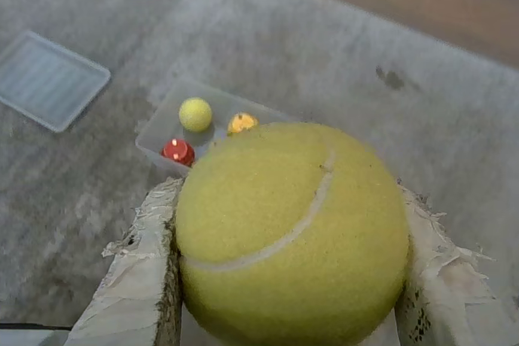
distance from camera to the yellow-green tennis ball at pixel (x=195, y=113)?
About 29.9in from the camera.
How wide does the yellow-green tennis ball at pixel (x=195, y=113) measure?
Probably around 2.6in.
